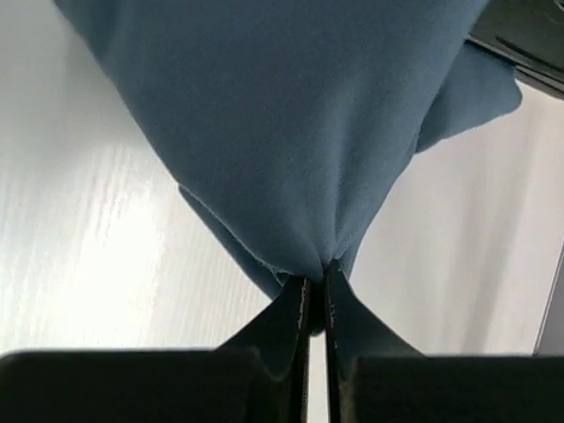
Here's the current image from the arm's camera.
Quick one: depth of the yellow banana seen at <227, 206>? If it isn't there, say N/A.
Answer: N/A
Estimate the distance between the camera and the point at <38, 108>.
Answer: 20.7 cm
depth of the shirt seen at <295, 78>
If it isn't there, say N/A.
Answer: 13.0 cm
